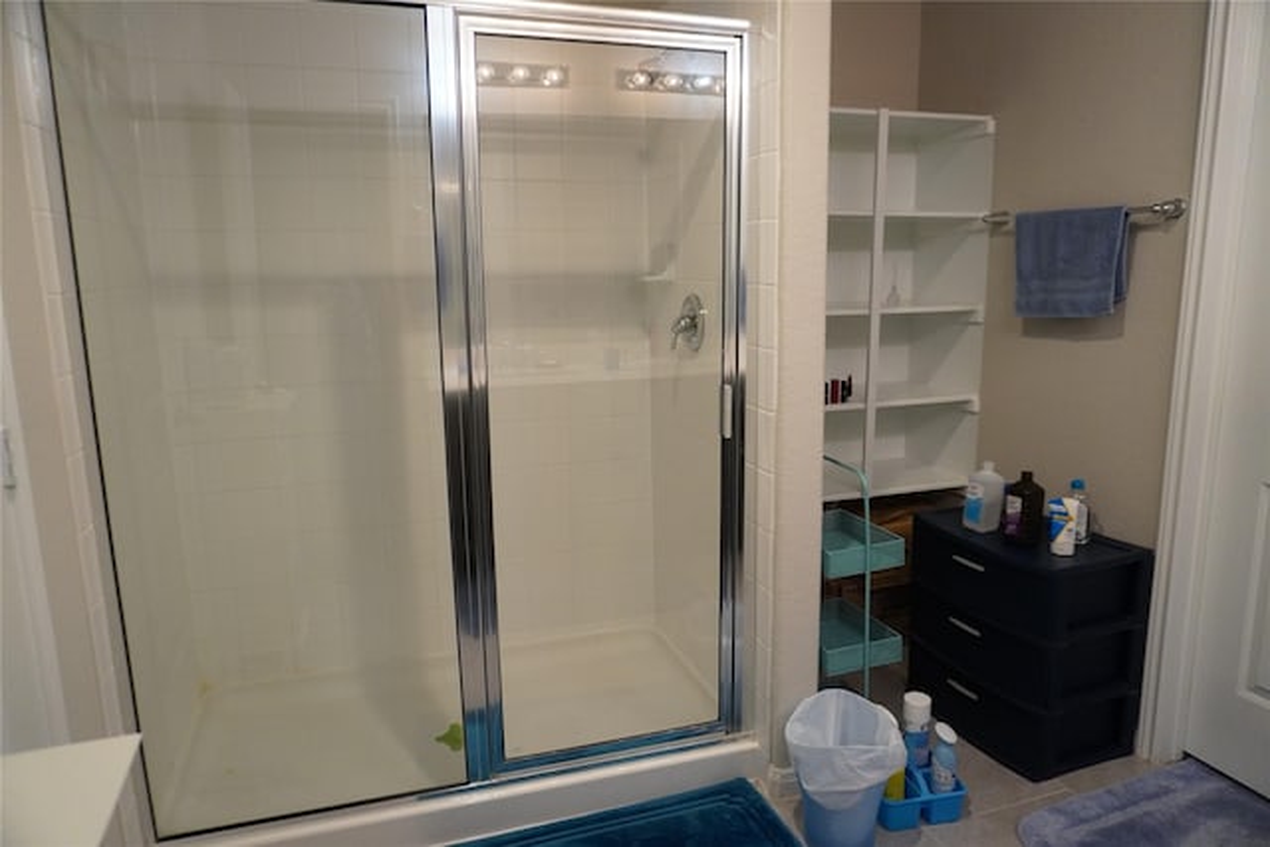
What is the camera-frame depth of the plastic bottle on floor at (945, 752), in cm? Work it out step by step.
Edges: (944, 722), (943, 792)
Real size parallel to the image plane ~ 18.0 cm
Apparent size = sqrt((944 - 943)**2 + (792 - 722)**2) = 70 px
Focal length ~ 800 px
Depth = focal length * real size / apparent size = 800 * 18.0 / 70 = 205.7 cm
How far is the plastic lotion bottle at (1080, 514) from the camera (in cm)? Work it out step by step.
Edges: (1076, 478), (1084, 544)
Real size parallel to the image plane ~ 19.4 cm
Apparent size = sqrt((1084 - 1076)**2 + (544 - 478)**2) = 66 px
Depth = focal length * real size / apparent size = 800 * 19.4 / 66 = 235.2 cm
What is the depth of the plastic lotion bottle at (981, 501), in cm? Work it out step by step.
Edges: (990, 461), (979, 532)
Real size parallel to the image plane ~ 22.3 cm
Apparent size = sqrt((990 - 979)**2 + (532 - 461)**2) = 72 px
Depth = focal length * real size / apparent size = 800 * 22.3 / 72 = 247.8 cm
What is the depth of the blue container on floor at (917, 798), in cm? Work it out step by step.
Edges: (881, 801), (967, 801)
Real size parallel to the image plane ~ 22.0 cm
Apparent size = 967 - 881 = 86 px
Depth = focal length * real size / apparent size = 800 * 22.0 / 86 = 204.7 cm
